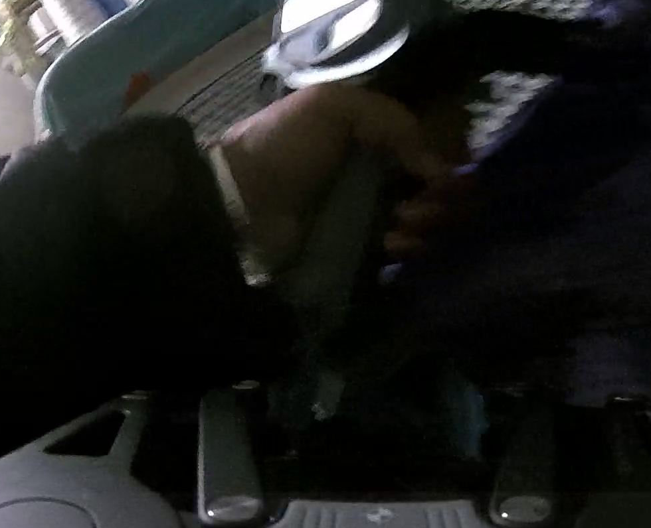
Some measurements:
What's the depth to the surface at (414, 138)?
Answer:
~0.197m.
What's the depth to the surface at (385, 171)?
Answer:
~0.204m.
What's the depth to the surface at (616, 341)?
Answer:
~0.167m.
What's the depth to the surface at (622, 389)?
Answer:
~0.155m.
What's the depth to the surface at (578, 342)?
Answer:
~0.176m.
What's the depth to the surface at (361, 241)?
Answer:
~0.204m.
